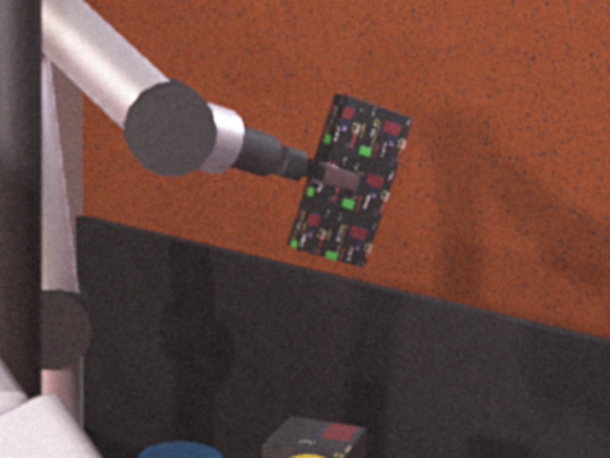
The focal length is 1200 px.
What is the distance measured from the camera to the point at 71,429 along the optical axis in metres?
0.411

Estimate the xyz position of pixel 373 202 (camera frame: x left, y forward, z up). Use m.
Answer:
(-0.076, 1.345, 0.030)

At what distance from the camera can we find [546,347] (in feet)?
4.365

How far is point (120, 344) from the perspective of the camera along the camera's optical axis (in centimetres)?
180.3

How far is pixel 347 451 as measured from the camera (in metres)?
0.932

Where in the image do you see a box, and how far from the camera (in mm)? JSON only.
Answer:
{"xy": [361, 153], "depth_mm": 1327}

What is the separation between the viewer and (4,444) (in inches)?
15.64

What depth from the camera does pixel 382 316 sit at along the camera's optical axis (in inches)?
57.99

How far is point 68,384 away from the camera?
129.4cm

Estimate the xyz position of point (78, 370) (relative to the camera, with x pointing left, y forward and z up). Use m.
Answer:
(0.249, 1.306, -0.155)

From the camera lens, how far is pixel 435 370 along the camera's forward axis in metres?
1.432
